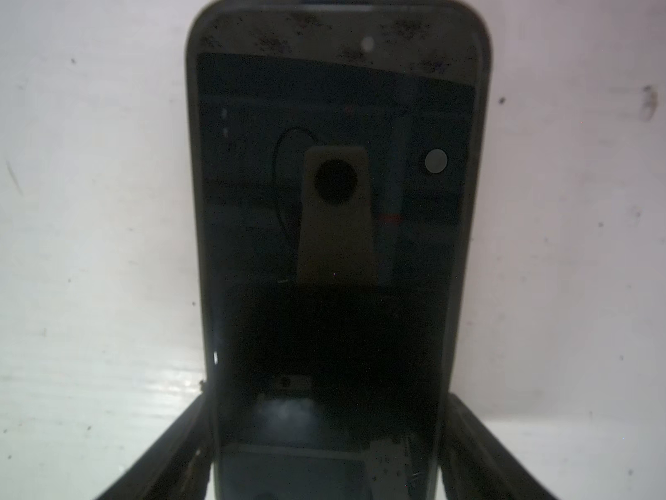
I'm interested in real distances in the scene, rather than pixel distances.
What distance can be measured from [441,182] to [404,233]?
16 millimetres

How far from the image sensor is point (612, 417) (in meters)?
0.10

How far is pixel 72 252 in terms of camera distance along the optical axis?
8.6cm

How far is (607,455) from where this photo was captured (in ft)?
0.34

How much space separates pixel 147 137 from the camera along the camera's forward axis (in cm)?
8.0

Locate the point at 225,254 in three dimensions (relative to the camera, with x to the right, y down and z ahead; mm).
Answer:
(-30, 1, 79)

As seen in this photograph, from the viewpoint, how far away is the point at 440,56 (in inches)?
2.80

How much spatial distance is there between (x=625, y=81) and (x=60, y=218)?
0.549 ft

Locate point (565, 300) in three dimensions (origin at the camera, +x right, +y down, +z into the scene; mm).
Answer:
(73, 15, 91)

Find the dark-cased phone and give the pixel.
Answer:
(334, 217)

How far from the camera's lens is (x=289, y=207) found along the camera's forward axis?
0.08 meters

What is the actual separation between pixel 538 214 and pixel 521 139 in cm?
2.1

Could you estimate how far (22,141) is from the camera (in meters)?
0.08

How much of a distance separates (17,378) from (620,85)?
0.21 meters

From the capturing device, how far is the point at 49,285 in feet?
0.29
